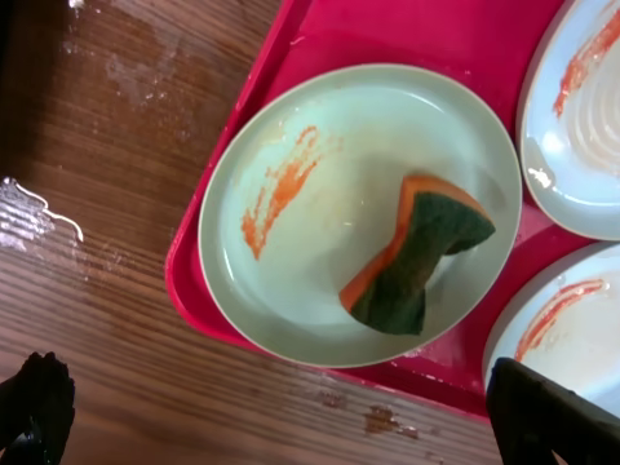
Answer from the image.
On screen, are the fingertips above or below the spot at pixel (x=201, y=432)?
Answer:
In the photo, the fingertips are above the spot at pixel (x=201, y=432).
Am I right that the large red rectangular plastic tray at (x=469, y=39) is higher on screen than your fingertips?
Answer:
Yes.
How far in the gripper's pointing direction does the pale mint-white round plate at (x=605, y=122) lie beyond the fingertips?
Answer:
Along the gripper's pointing direction, the pale mint-white round plate at (x=605, y=122) lies ahead of the fingertips by 17.2 centimetres.
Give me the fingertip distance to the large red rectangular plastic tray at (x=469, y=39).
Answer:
Measured from the fingertips, the large red rectangular plastic tray at (x=469, y=39) is 20.5 centimetres away.
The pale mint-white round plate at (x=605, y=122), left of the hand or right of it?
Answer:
To center on the pale mint-white round plate at (x=605, y=122), the arm must translate right.
